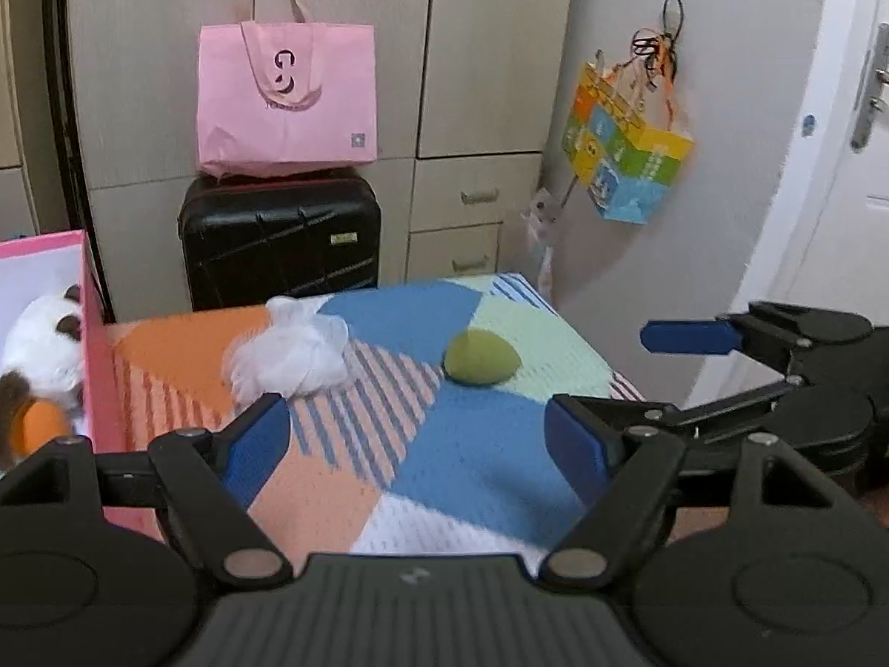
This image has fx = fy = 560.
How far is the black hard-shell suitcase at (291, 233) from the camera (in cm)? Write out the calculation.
Physical span ~ 34.4 cm
Edge pixels: (182, 245), (379, 225)
Apparent span = sqrt((379 - 182)**2 + (245 - 225)**2) = 198 px
Depth = focal length * physical span / apparent span = 560 * 34.4 / 198 = 97.3 cm
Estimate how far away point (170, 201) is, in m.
1.02
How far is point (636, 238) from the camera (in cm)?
102.5
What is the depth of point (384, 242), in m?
1.27
